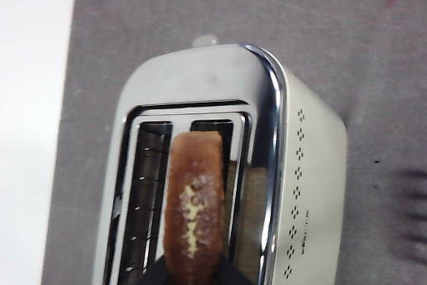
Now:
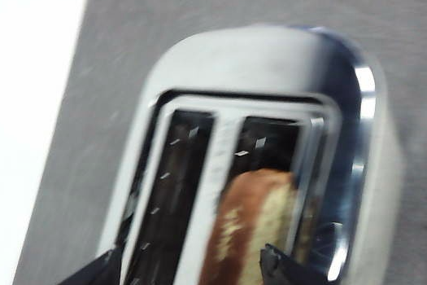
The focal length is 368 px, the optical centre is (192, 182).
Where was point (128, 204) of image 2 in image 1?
[114, 207]
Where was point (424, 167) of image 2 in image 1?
[370, 137]
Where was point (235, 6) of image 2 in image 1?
[198, 16]
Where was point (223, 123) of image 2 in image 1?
[178, 128]
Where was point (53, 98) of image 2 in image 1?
[52, 121]
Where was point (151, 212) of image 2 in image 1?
[134, 210]
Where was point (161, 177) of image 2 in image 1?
[140, 179]
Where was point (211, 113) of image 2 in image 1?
[169, 121]
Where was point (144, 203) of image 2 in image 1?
[126, 203]
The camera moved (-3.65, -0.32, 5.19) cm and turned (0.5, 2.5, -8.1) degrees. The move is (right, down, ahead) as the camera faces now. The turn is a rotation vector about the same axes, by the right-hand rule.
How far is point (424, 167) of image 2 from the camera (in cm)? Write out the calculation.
Same point in image 1: (370, 137)
Lens distortion: small
Corrected for the turn = (370, 137) rotated by (-0.5, -2.5, 8.1) degrees = (355, 165)
Disparity in x = 355 - 424 = -69 px
Pixels from centre = 355 - 192 = 163 px
Depth = (focal length * move right - pixels from centre * move ahead) / disparity = (368 * (-3.65) - 163 * 5.19) / (-69) = (-1343.2 - 845.97) / (-69) = -2189.17 / (-69) = 31.7 cm
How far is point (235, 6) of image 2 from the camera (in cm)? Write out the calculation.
Same point in image 1: (198, 16)
Lens distortion: small
Corrected for the turn = (198, 16) rotated by (-0.5, -2.5, 8.1) degrees = (205, 21)
Disparity in x = 205 - 235 = -30 px
Pixels from centre = 205 - 192 = 13 px
Depth = (focal length * move right - pixels from centre * move ahead) / disparity = (368 * (-3.65) - 13 * 5.19) / (-30) = (-1343.2 - 67.47) / (-30) = -1410.67 / (-30) = 47.0 cm
